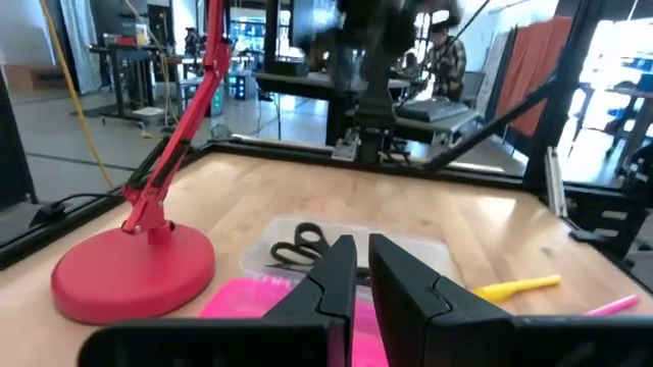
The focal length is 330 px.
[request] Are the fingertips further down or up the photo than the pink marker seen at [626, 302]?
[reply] up
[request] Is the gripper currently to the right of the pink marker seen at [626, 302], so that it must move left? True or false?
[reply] false
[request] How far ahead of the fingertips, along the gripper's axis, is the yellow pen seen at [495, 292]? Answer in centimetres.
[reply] 20.9 cm
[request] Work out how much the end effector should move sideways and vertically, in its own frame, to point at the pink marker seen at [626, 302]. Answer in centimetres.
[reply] right by 33.6 cm, down by 20.1 cm
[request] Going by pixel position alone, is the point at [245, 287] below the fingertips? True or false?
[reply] true
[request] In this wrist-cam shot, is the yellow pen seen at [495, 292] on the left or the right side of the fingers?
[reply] right
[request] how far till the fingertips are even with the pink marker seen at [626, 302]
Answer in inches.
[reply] 8.6 in
